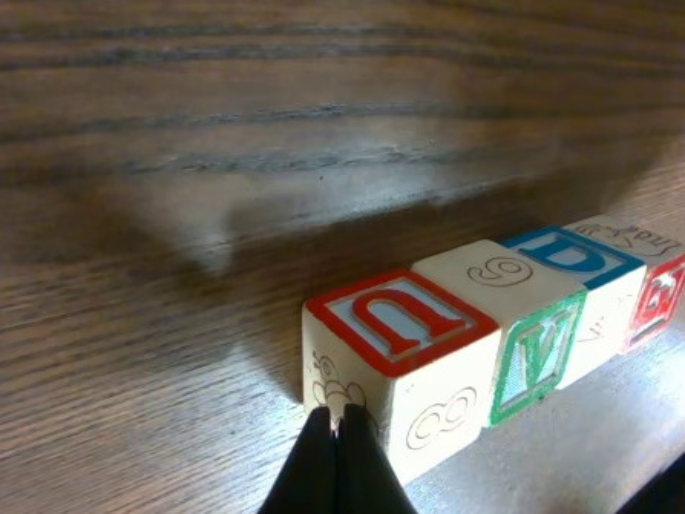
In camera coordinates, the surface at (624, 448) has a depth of 0.312 m.
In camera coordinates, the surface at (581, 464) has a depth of 0.271 m.
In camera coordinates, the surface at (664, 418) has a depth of 0.344 m.
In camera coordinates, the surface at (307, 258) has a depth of 0.102 m.
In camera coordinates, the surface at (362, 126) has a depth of 0.097 m.
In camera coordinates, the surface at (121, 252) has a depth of 0.080 m.
